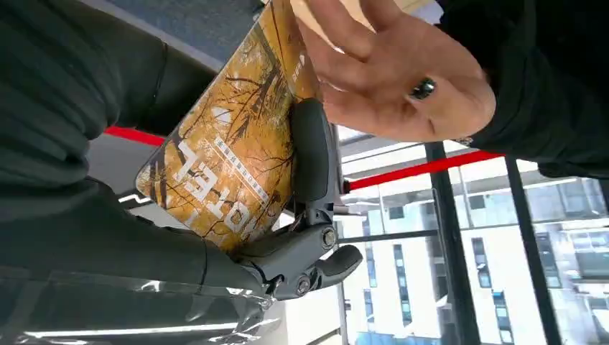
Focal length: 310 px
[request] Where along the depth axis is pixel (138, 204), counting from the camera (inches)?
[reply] About 192.6 in.
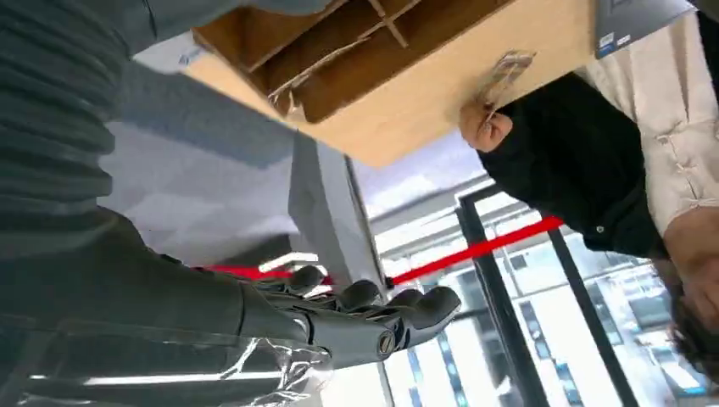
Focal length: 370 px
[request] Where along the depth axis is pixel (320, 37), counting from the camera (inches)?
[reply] About 10.0 in.
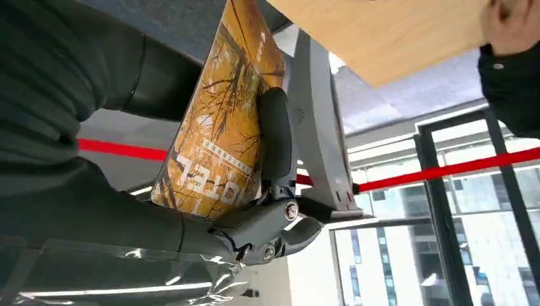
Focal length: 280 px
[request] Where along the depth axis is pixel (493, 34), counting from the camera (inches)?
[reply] About 16.8 in.
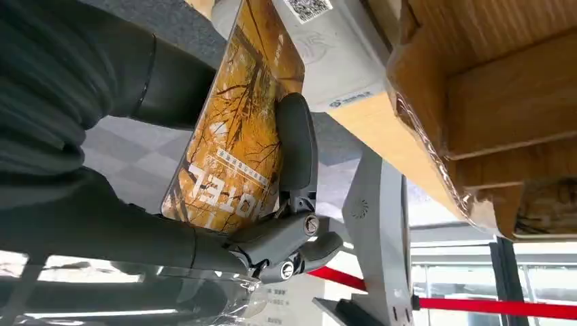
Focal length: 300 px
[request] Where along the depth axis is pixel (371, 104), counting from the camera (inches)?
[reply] About 11.6 in.
